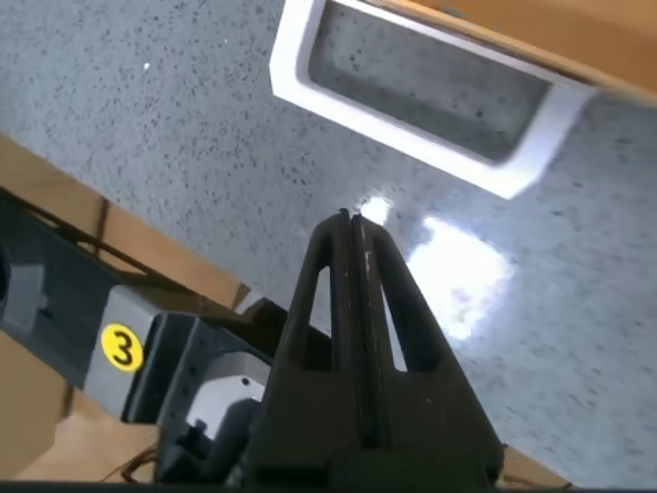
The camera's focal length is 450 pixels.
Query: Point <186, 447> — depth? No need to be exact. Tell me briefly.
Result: From where the picture was taken, point <186, 447> is about 42 cm away.
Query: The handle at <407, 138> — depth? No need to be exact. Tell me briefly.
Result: From where the picture was taken, the handle at <407, 138> is about 22 cm away.
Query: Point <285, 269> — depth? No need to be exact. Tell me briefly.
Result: From where the picture was taken, point <285, 269> is about 31 cm away.
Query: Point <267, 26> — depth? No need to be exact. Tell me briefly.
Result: From where the picture was taken, point <267, 26> is about 26 cm away.
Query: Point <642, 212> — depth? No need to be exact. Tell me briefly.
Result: From where the picture was taken, point <642, 212> is about 22 cm away.
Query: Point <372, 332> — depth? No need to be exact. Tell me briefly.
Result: From where the picture was taken, point <372, 332> is about 8 cm away.
